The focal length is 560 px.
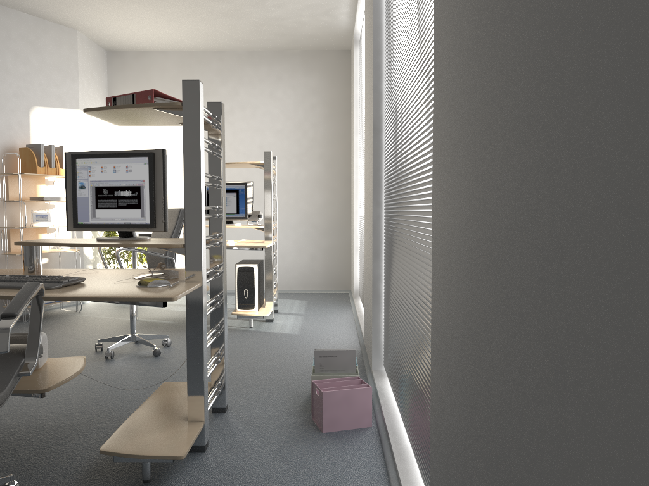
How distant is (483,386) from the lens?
3.02 feet

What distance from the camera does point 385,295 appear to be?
3.34 meters

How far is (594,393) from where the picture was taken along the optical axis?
534 millimetres

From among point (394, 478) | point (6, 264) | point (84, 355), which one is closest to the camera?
point (394, 478)

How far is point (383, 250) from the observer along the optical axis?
11.1 feet

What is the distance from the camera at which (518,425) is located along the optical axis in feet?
2.46

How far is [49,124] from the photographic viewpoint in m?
5.83

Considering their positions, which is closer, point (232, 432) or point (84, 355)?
point (232, 432)

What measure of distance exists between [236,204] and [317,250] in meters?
1.87

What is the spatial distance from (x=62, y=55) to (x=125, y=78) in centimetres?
102

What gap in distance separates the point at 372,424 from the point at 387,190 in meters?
1.26

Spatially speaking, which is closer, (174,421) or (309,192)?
(174,421)

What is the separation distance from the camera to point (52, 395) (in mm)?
3129

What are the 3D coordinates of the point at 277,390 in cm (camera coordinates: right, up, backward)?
(-27, -84, -321)

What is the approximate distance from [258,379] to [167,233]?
1.35 meters

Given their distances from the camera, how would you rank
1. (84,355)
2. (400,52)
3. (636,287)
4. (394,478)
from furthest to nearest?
(84,355), (400,52), (394,478), (636,287)

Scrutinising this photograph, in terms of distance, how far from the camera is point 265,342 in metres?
4.40

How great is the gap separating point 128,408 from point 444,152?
7.78 feet

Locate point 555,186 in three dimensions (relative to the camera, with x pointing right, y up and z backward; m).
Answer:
(0.26, 0.06, -0.62)

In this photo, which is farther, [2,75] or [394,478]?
[2,75]

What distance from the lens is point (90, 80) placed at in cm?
643

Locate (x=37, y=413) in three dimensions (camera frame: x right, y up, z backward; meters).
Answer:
(-1.46, -0.87, -2.86)

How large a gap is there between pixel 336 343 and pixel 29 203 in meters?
3.53
